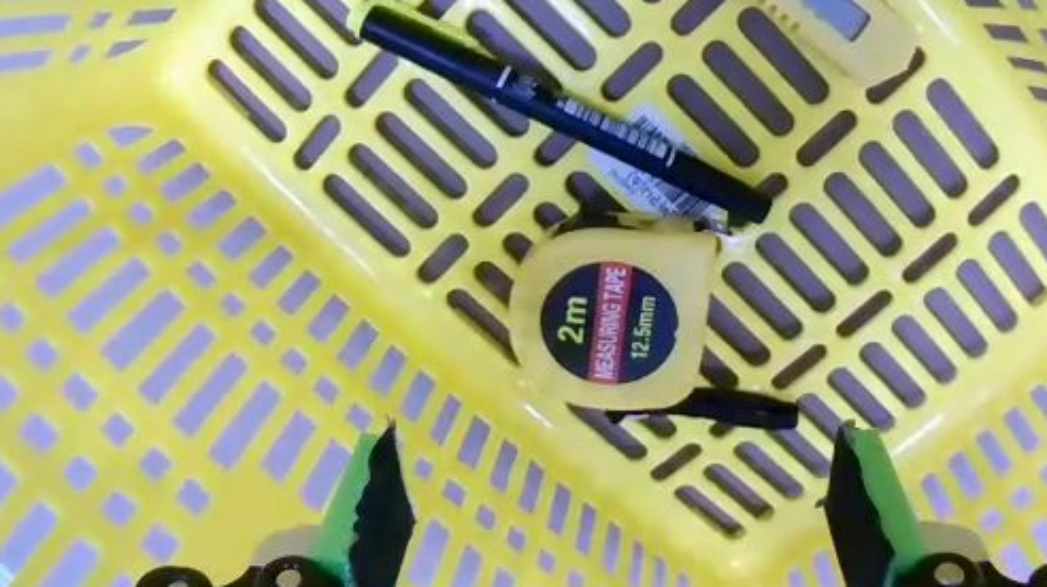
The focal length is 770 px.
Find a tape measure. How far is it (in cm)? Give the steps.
Position in the image: (611, 294)
Opposite edges: (511, 301), (705, 321)
Span in the image = √((705 − 511)² + (321 − 301)²) = 195 px
Real span ≈ 5.6 cm
Depth = focal length × real span ÷ span in the image = 770 × 5.6 ÷ 195 = 22.1 cm
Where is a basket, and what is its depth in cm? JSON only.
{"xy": [228, 241], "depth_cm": 20.7}
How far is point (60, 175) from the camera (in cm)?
17.1
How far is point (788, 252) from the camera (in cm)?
23.5
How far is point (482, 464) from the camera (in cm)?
22.8
